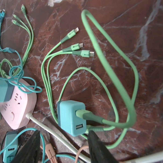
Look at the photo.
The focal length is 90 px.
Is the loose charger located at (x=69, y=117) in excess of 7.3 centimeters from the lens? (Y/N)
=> Y
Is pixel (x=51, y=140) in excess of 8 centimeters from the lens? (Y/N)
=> Y
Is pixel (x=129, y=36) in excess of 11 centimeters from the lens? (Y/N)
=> Y
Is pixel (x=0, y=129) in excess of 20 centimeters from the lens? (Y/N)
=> Y
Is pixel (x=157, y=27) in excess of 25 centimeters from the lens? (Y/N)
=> N
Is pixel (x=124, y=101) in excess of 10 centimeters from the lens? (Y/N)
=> N
